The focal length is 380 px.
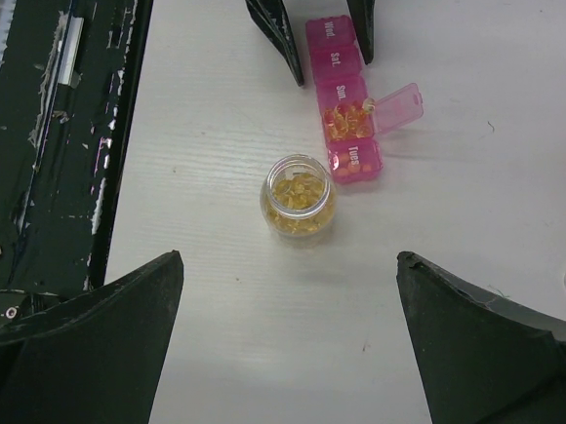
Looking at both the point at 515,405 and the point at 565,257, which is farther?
the point at 565,257

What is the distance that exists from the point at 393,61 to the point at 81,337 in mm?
329

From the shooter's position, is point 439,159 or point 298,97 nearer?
point 439,159

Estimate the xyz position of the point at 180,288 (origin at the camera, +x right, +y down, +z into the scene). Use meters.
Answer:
(-0.039, 0.029, 0.147)

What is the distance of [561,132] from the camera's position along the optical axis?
1.008 ft

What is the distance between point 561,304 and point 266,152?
0.256 metres

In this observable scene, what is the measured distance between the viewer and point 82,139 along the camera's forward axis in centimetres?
33.1

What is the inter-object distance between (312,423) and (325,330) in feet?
0.214

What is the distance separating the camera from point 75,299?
98 millimetres

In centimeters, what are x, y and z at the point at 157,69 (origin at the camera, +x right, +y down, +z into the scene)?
(-11.2, -12.8, 34.5)

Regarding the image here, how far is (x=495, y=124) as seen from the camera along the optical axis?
313 millimetres

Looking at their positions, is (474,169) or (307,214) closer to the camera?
(307,214)

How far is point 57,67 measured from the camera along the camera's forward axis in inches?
13.67

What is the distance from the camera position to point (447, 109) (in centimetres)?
31.8

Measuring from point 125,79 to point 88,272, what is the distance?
0.172 metres

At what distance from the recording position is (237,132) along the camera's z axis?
1.069ft

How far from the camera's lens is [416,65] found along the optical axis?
330mm
